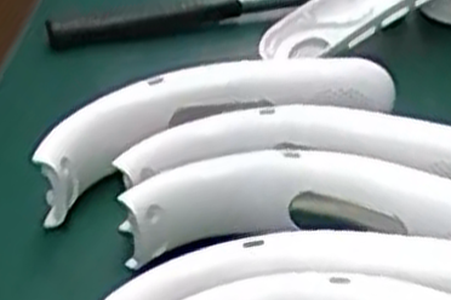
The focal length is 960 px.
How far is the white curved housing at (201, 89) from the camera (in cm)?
51.6
